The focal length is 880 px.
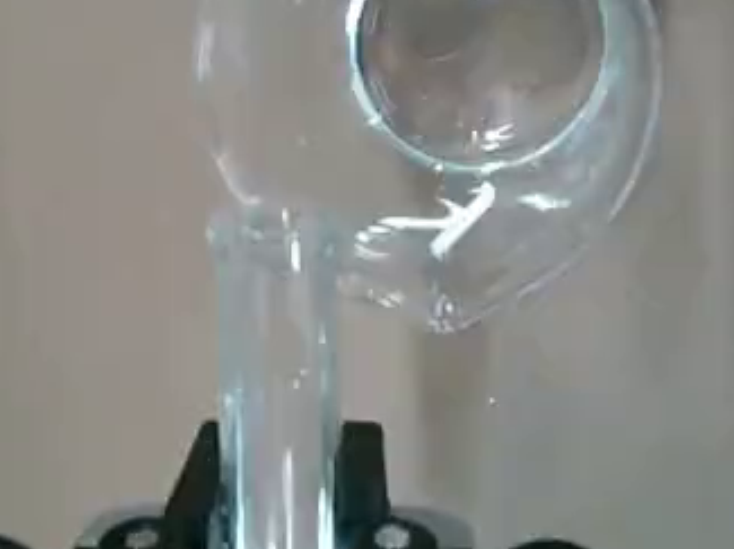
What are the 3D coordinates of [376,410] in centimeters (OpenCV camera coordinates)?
(0.3, 4.1, 27.4)

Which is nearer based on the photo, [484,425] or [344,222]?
[344,222]

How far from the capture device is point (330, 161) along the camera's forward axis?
15.2 centimetres

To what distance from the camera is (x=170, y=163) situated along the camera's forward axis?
0.862ft

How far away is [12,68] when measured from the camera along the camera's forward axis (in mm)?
264

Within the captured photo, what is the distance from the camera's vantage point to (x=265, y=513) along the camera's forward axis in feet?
0.475

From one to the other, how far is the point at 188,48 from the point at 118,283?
8.0cm

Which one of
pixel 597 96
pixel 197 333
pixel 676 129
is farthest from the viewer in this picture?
pixel 197 333

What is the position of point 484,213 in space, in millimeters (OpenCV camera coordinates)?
(20, -11, 151)

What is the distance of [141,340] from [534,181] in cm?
17.4

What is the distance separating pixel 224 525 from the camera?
13.5 centimetres

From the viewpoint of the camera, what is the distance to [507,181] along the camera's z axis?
0.149 m

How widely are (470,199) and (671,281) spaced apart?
0.370ft

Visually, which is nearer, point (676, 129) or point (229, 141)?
point (229, 141)

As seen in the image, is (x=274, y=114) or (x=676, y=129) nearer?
(x=274, y=114)

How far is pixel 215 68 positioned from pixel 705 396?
17.3 centimetres

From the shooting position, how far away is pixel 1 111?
10.63 inches

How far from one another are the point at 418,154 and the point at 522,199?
76mm

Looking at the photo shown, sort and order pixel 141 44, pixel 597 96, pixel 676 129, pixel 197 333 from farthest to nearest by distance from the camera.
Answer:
1. pixel 197 333
2. pixel 141 44
3. pixel 676 129
4. pixel 597 96

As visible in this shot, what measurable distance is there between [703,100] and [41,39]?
0.191m

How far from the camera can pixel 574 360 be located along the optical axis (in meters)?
0.255

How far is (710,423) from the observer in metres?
0.252

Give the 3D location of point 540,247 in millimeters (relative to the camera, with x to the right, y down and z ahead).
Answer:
(30, -5, 152)
